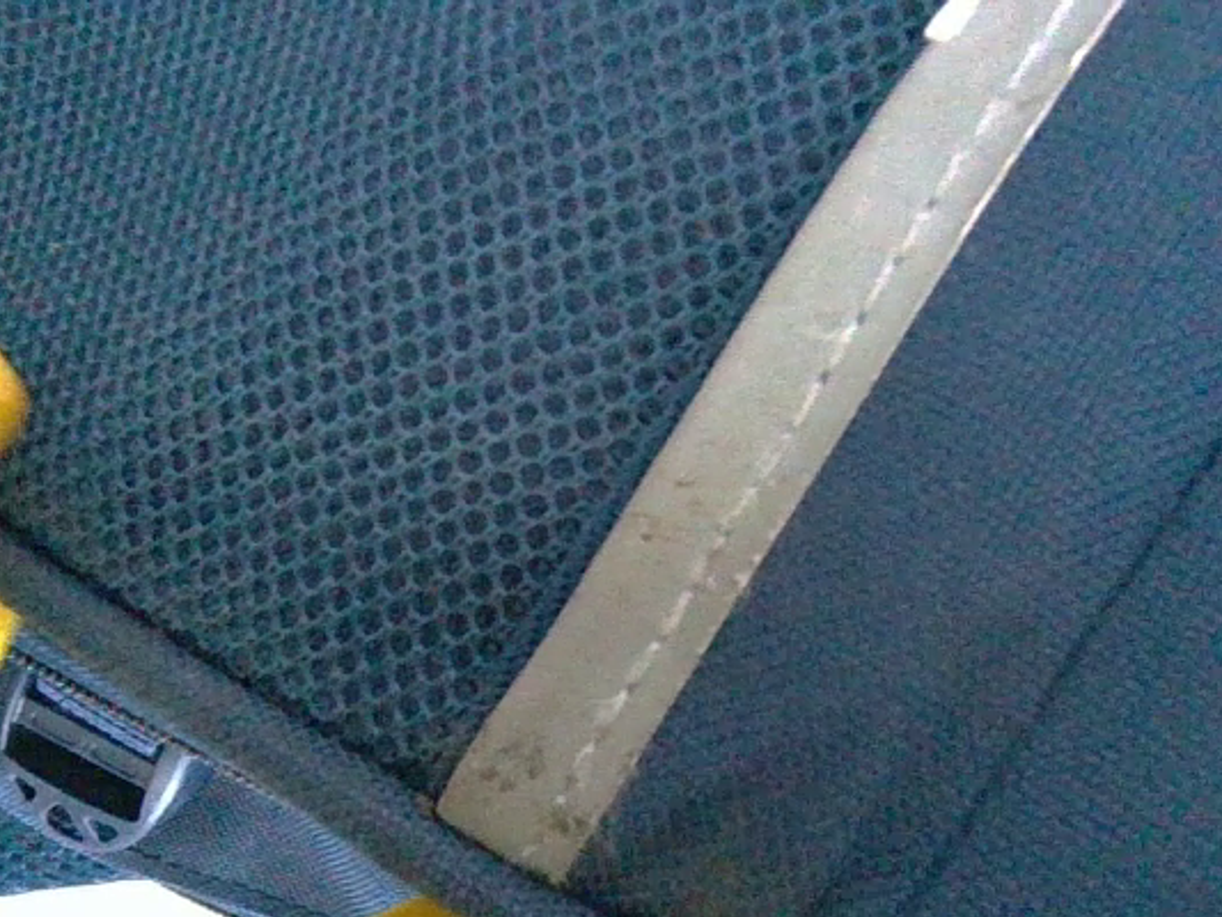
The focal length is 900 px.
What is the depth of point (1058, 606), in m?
0.071
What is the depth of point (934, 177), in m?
0.074
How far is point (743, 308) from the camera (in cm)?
7.4
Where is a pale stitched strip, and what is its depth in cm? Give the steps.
Location: (769, 436)
Endpoints: (714, 366), (836, 444)
Span in the image = sqrt((836 - 714)^2 + (444 - 366)^2) = 145 px
True span: about 1.2 cm
Distance = focal length * true span / span in the image = 900 * 1.2 / 145 = 7.4 cm
